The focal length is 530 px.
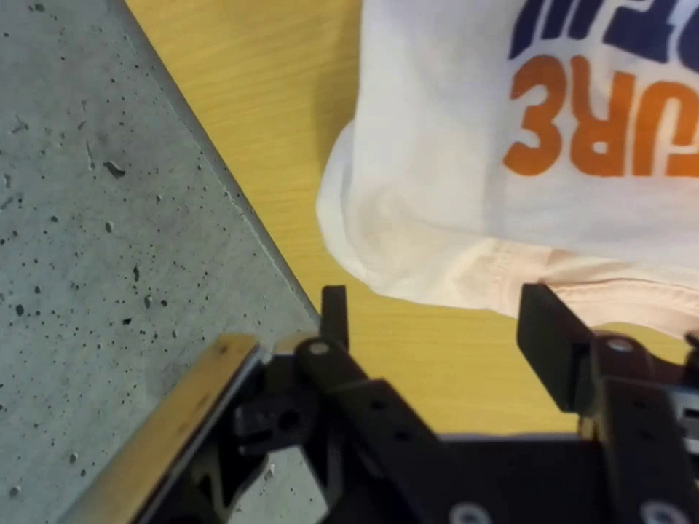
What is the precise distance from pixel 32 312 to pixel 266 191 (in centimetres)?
14.2

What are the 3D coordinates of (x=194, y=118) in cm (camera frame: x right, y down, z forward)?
(-8.5, -7.8, 29.2)

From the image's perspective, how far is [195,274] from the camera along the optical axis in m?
0.296

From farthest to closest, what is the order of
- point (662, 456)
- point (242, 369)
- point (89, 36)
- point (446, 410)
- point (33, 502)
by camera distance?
point (446, 410) → point (89, 36) → point (33, 502) → point (242, 369) → point (662, 456)

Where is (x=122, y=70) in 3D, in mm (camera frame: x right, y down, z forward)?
(-109, -93, 257)

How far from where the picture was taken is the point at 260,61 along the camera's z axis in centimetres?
25.2

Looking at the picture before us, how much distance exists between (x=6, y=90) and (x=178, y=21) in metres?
0.083

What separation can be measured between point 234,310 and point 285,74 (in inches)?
5.63

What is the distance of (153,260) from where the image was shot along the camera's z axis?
0.271 m

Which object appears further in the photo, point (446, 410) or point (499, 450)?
point (446, 410)

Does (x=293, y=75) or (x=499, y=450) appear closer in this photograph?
(x=499, y=450)

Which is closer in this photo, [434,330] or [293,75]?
[293,75]

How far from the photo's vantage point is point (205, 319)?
30.1cm

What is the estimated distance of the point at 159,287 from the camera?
0.897 feet

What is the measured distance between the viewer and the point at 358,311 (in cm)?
37.0

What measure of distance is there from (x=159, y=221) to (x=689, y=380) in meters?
0.239

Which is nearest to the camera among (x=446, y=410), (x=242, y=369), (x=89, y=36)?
(x=242, y=369)

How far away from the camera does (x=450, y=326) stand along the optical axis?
1.136 feet

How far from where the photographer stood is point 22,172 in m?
0.215

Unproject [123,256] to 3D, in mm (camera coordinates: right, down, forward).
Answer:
(-109, -3, 256)

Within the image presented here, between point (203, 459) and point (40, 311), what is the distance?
0.161m

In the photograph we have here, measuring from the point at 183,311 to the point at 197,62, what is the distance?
0.422 feet

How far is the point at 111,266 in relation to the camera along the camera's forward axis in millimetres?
250
